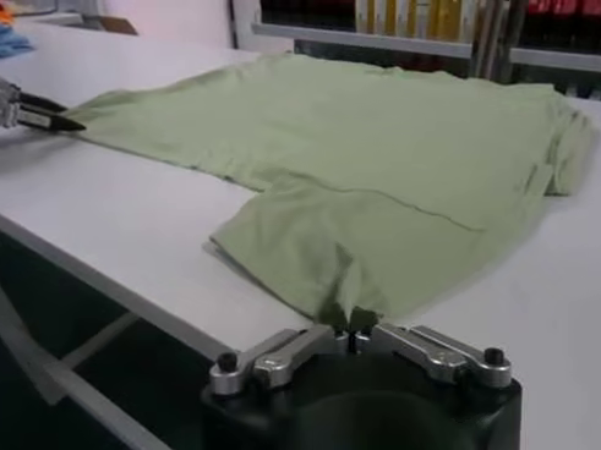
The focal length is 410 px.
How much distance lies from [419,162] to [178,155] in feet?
0.808

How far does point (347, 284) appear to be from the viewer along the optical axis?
250 millimetres

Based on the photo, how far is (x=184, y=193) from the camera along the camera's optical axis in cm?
37.4

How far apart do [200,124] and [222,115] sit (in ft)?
0.124

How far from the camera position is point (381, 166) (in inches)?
15.34

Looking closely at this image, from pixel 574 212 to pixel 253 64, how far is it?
2.028 feet

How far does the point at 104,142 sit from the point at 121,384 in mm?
831

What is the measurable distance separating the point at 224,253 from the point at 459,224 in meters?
0.179

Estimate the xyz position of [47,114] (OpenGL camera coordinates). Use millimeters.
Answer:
(-284, 124, -483)

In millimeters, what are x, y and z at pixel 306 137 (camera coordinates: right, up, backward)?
(8, 98, -459)

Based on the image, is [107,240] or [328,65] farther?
[328,65]

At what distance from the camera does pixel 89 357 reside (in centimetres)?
115.1

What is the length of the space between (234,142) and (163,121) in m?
0.126

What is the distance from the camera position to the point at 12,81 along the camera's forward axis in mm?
732

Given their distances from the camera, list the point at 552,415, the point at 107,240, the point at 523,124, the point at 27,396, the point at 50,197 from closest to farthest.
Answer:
the point at 552,415 → the point at 107,240 → the point at 50,197 → the point at 523,124 → the point at 27,396

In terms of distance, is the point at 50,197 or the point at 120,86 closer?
the point at 50,197

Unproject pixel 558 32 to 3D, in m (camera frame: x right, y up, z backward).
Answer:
(0.732, 0.547, -1.085)

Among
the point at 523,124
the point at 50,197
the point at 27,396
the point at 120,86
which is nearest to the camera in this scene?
the point at 50,197

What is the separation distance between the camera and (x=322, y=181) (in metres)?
0.363

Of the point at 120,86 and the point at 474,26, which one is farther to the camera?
the point at 474,26

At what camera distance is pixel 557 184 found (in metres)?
0.352

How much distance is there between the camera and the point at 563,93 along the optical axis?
4.035 feet

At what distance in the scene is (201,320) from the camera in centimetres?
24.8
